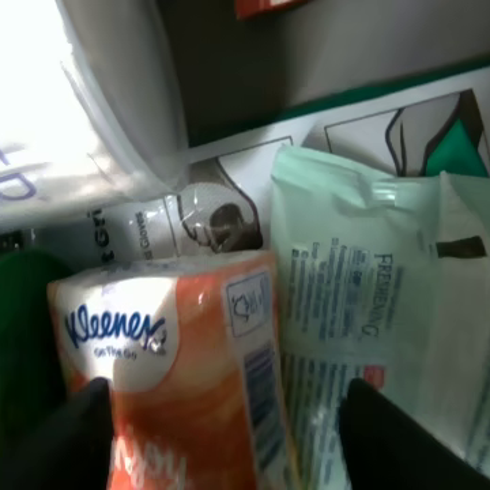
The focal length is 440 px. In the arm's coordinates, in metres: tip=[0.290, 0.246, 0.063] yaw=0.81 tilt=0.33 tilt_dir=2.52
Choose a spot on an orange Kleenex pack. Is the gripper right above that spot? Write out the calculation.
Orange Kleenex pack: pixel (168, 328)
Going straight down, the gripper lands at: (218, 402)
Gap right in the picture ≈ -0.009 m
Gap up in the picture ≈ 0.020 m
Picture right, in the arm's axes = (cos(yaw), sin(yaw)) = (cos(0.81), sin(0.81)) = (0.689, 0.724)
Picture up, in the arm's axes = (-sin(yaw), cos(yaw)) = (-0.724, 0.689)
Move = gap right · picture right + gap up · picture up = -0.009 · (0.689, 0.724) + 0.020 · (-0.724, 0.689) = (-0.021, 0.007) m
Goal = tip + move = (0.290, 0.246) + (-0.021, 0.007) = (0.269, 0.253) m
Length of the move = √((-0.021)² + 0.007²) = 0.022 m
Lined up (within 0.02 m)? 0.022 ≥ 0.02, so no
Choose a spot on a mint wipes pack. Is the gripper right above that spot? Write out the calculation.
Mint wipes pack: pixel (458, 274)
Going straight down, the gripper lands at: (218, 402)
Gap right in the picture ≈ 0.051 m
Gap up in the picture ≈ 0.028 m
Picture right, in the arm's axes = (cos(yaw), sin(yaw)) = (cos(0.81), sin(0.81)) = (0.689, 0.724)
Picture up, in the arm's axes = (-sin(yaw), cos(yaw)) = (-0.724, 0.689)
Move = gap right · picture right + gap up · picture up = 0.051 · (0.689, 0.724) + 0.028 · (-0.724, 0.689) = (0.015, 0.056) m
Goal = tip + move = (0.290, 0.246) + (0.015, 0.056) = (0.305, 0.302) m
Length of the move = √(0.015² + 0.056²) = 0.058 m
Lined up (within 0.02 m)? 0.058 ≥ 0.02, so no
